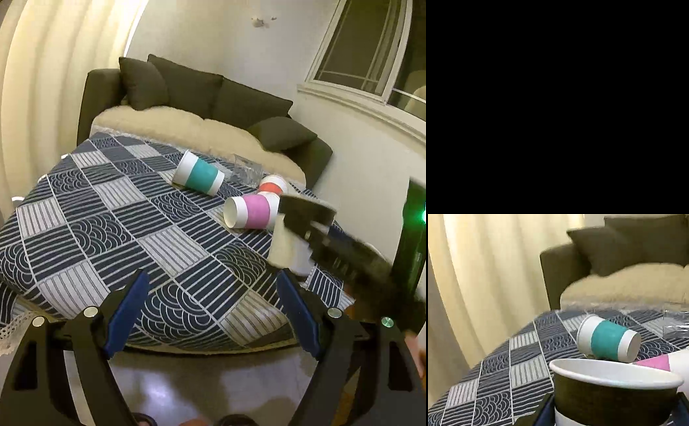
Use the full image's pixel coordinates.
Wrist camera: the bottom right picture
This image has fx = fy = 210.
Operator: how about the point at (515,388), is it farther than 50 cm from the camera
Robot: No.
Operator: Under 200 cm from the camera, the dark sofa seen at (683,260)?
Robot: Yes.
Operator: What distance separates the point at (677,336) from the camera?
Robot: 36.0 cm.
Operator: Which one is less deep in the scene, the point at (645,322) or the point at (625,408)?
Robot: The point at (625,408).
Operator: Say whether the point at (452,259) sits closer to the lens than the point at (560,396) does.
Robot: No.
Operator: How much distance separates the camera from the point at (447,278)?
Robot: 79.7 cm.
